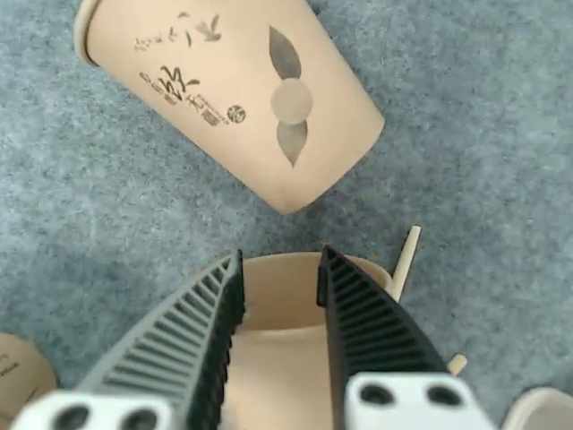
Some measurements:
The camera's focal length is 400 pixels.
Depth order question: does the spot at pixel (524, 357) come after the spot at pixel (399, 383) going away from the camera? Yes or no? Yes
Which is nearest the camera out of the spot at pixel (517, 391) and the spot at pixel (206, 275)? The spot at pixel (206, 275)
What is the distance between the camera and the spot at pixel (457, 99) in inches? 8 inches
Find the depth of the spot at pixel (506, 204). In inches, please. 8 inches
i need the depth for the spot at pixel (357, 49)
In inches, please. 7 inches
